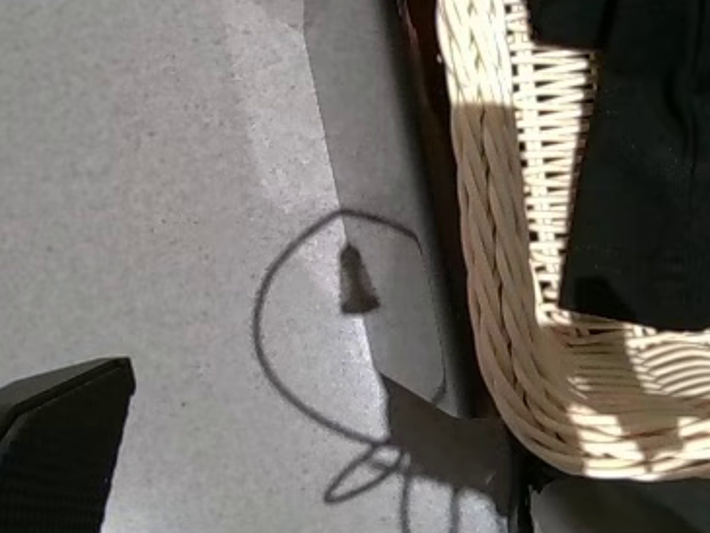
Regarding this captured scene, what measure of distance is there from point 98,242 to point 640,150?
18.56 inches

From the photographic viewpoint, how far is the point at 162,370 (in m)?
0.600

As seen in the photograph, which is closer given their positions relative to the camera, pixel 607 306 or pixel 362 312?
pixel 607 306

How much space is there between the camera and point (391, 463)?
582mm

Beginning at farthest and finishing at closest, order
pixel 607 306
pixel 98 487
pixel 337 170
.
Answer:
pixel 337 170 > pixel 607 306 > pixel 98 487

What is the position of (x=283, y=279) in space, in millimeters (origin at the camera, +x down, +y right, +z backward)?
(10, -55, -591)

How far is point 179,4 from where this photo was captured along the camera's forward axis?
1.970 feet

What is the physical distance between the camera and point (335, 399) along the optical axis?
23.13 inches

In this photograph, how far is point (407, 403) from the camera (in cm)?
58.1

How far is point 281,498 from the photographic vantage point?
0.591 meters

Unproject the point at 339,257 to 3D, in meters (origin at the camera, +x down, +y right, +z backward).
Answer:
(-0.006, -0.012, -0.588)

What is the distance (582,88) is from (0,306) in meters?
0.517

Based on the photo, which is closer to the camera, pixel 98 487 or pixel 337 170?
pixel 98 487

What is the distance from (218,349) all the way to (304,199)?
0.441 feet

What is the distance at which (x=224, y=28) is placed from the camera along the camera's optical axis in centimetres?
59.7

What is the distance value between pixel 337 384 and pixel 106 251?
0.209 metres

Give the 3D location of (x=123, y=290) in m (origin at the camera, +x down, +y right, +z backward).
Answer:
(0.020, -0.181, -0.601)

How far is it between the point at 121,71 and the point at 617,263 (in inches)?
18.83

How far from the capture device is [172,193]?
59.9 centimetres

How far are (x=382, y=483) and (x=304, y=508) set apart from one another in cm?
6.5

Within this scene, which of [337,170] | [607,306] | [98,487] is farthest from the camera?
[337,170]

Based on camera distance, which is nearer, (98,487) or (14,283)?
(98,487)

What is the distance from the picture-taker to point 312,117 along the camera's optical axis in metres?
0.590
